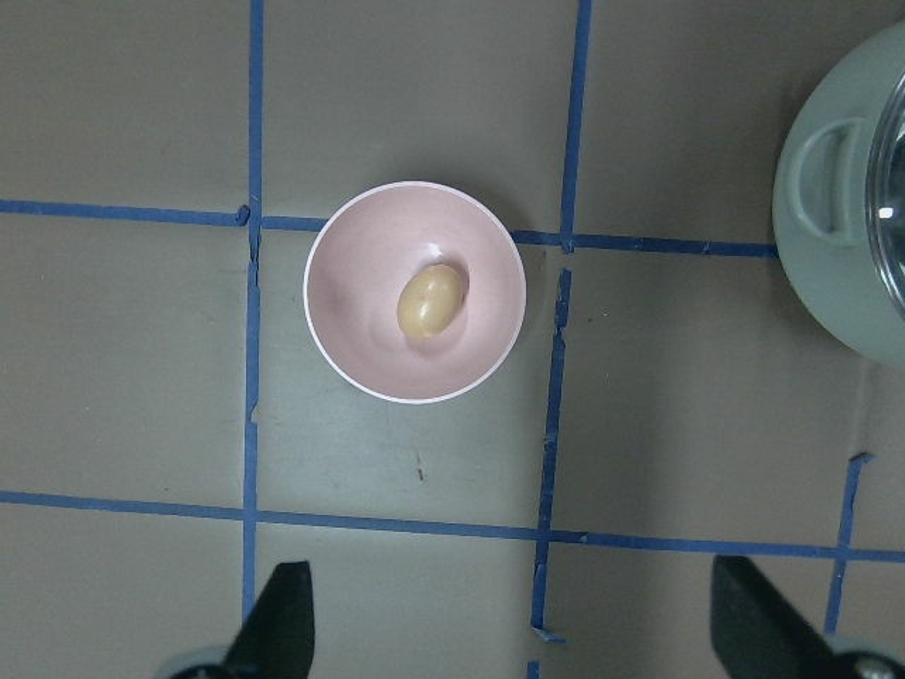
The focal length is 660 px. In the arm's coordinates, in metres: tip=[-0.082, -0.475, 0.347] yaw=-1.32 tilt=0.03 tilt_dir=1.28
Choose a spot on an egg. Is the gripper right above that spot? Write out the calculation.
Egg: pixel (429, 304)
Going straight down, the gripper lands at: (487, 371)
Offset right in the picture ≈ -0.041 m
Offset up in the picture ≈ 0.054 m
Picture right, in the arm's axes = (cos(yaw), sin(yaw)) = (cos(-1.32), sin(-1.32)) = (0.248, -0.969)
Picture up, in the arm's axes = (-sin(yaw), cos(yaw)) = (0.969, 0.248)
Move = offset right × picture right + offset up × picture up = -0.041 × (0.248, -0.969) + 0.054 × (0.969, 0.248) = (0.042, 0.053) m
New position = tip + move = (-0.082, -0.475) + (0.042, 0.053) = (-0.040, -0.422) m
Length of the move = √(0.042² + 0.053²) = 0.068 m
Lined up (within 0.02 m)? 0.068 ≥ 0.02, so no
